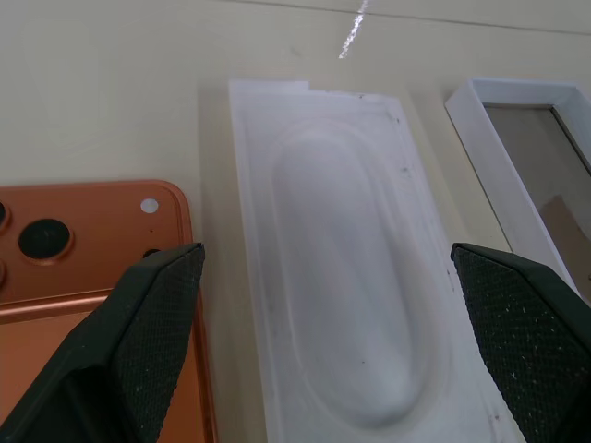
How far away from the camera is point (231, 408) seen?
0.129m

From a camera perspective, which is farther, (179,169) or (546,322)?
(179,169)

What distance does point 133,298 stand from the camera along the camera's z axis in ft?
0.217

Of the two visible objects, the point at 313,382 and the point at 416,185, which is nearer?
the point at 313,382

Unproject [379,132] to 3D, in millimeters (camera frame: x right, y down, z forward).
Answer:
(49, -53, 214)

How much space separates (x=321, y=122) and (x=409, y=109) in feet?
0.210

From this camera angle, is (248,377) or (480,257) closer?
(480,257)

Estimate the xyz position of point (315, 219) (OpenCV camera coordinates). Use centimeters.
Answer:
(1.0, -0.2, 17.7)

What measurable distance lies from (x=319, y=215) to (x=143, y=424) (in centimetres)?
12.7

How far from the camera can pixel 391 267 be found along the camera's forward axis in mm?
175

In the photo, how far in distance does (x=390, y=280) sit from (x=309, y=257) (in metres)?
0.040

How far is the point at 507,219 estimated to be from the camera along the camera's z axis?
20.0 centimetres

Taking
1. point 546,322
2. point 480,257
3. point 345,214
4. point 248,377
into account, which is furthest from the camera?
point 345,214

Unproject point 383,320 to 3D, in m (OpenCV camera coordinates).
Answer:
(0.039, 0.044, 0.162)

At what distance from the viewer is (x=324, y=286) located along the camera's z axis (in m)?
0.162

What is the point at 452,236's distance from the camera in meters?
0.193

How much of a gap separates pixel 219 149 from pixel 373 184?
0.082 m

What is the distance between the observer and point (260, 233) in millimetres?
166

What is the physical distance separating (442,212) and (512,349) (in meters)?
0.133

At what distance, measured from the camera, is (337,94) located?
0.719 ft

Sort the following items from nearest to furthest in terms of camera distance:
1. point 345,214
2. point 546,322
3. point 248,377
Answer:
point 546,322, point 248,377, point 345,214

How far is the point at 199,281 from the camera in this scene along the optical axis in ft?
0.336

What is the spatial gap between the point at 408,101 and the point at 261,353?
180 mm
